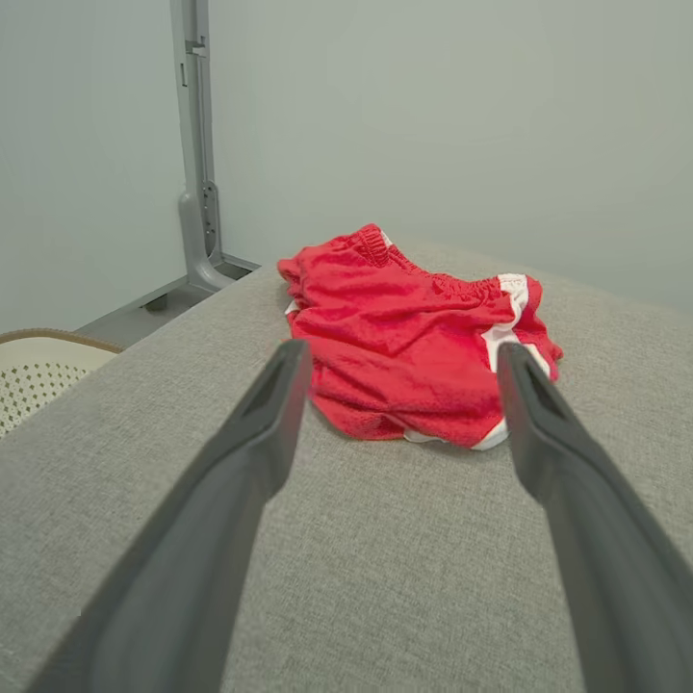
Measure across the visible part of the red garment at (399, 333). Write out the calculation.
True span: about 18.7 cm
Opposite edges: (290, 324), (559, 348)
Apparent span = sqrt((559 - 290)^2 + (348 - 324)^2) = 270 px
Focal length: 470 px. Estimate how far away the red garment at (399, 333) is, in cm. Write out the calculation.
Depth = focal length * true span / apparent span = 470 * 18.7 / 270 = 32.6 cm
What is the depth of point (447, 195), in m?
0.816
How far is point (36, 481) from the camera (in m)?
0.230
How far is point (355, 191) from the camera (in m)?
0.877
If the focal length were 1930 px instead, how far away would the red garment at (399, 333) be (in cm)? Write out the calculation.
Depth = focal length * true span / apparent span = 1930 * 18.7 / 270 = 133.7 cm
